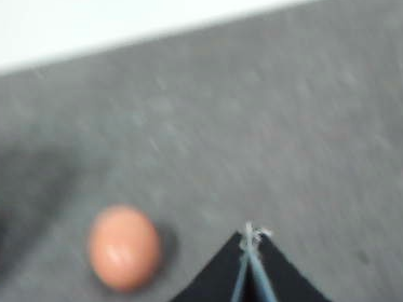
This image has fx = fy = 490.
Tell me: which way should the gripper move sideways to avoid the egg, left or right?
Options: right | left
right
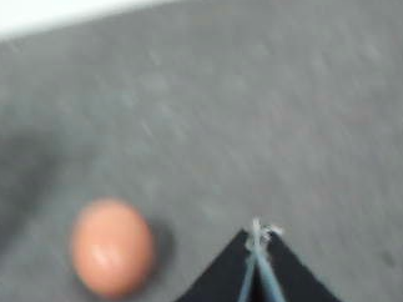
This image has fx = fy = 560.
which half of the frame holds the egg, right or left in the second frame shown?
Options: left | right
left
